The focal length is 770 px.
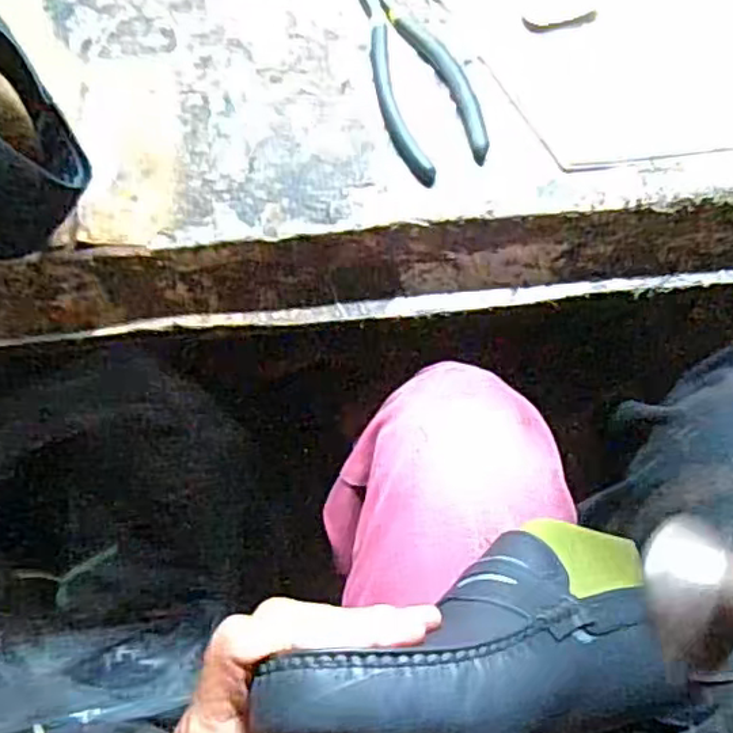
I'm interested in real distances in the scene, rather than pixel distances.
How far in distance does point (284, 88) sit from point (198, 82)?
5.1 cm

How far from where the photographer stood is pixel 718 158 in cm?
42.2

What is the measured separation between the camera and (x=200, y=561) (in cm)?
93.5

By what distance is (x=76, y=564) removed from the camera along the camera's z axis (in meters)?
0.907

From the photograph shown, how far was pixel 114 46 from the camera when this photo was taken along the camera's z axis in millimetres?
504

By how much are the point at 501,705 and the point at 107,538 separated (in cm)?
72.7

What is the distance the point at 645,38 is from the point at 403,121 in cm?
14.7

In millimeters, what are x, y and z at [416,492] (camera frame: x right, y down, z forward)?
(29, 71, 416)

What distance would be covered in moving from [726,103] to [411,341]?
49.6 centimetres

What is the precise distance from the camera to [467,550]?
1.304 feet

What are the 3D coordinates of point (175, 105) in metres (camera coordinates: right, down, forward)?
(-0.106, -0.146, 0.487)

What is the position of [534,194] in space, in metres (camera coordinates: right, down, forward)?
(0.097, -0.094, 0.439)

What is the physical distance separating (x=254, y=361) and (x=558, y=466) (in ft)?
1.720

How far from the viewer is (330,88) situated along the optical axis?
476 mm

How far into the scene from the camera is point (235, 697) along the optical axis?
0.277 m

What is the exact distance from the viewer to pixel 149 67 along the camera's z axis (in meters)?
0.498

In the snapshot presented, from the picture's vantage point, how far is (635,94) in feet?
1.459
